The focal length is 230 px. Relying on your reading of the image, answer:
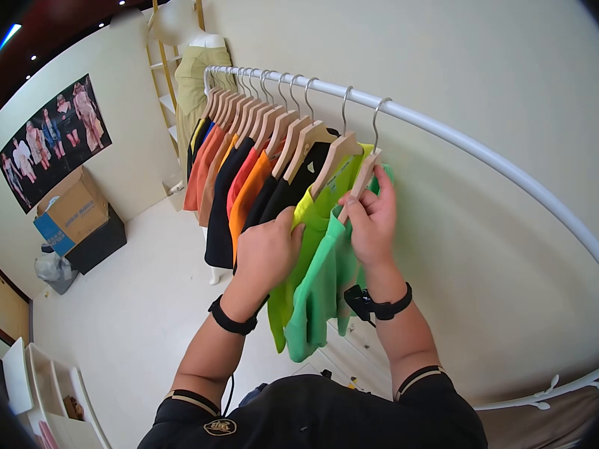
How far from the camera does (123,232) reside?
1920mm

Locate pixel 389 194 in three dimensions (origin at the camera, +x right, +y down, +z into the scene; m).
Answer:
(0.122, -0.041, 0.295)

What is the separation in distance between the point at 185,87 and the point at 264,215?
1.026 meters

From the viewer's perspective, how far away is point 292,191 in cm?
40.3

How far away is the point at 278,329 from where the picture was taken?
1.413 feet

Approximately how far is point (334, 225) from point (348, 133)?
15.8 centimetres

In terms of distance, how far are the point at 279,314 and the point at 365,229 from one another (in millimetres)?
241

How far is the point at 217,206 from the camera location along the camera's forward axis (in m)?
0.460

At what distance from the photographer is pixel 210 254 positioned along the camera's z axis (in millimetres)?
561

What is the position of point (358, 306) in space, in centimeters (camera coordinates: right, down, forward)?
(9.9, 13.9, 36.2)

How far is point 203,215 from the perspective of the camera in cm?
56.9

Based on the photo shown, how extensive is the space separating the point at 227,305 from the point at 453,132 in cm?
35.4

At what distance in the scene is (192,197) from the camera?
0.610 meters

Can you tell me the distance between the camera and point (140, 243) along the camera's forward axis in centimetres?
183.4

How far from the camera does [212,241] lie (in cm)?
52.6

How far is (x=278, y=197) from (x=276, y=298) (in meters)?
0.176

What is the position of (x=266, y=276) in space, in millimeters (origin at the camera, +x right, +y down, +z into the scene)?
(-42, 66, 289)
